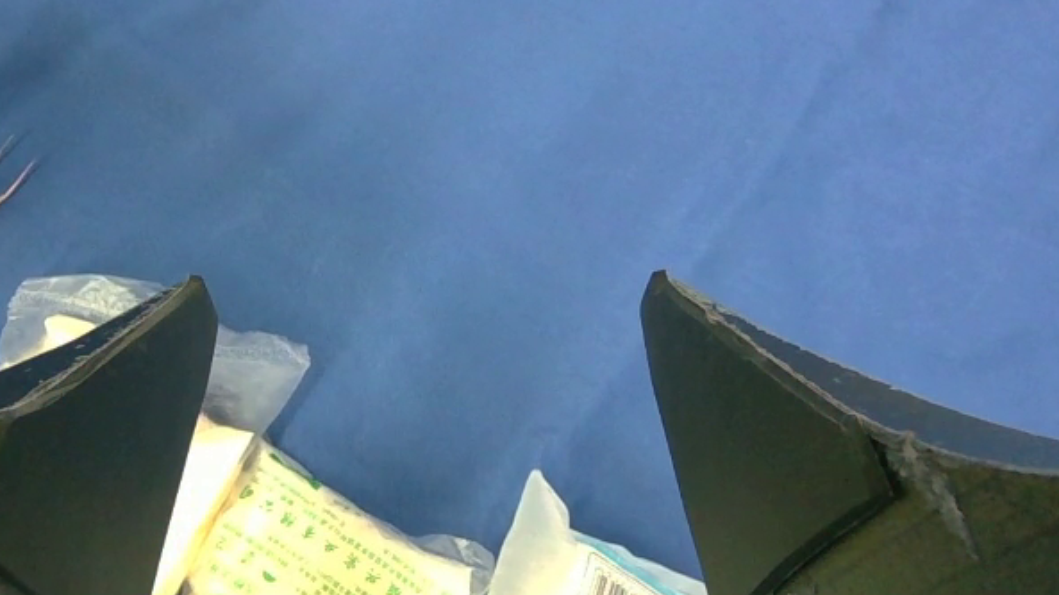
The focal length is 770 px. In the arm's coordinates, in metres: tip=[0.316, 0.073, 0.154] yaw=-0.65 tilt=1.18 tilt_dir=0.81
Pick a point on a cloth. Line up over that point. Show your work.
Cloth: at (466, 47)
Going straight down, the gripper lands at: (334, 361)
Gap right in the picture ≈ 0.051 m
Gap up in the picture ≈ 0.130 m
Picture right, in the arm's axes = (cos(yaw), sin(yaw)) = (cos(-0.65), sin(-0.65)) = (0.796, -0.605)
Picture up, in the arm's axes = (-sin(yaw), cos(yaw)) = (0.605, 0.796)
Move = gap right · picture right + gap up · picture up = 0.051 · (0.796, -0.605) + 0.130 · (0.605, 0.796) = (0.119, 0.073) m
New position = tip + move = (0.316, 0.073) + (0.119, 0.073) = (0.435, 0.146) m
Length of the move = √(0.119² + 0.073²) = 0.140 m
Lined up before the move (within 0.02 m)? 0.140 ≥ 0.02, so no
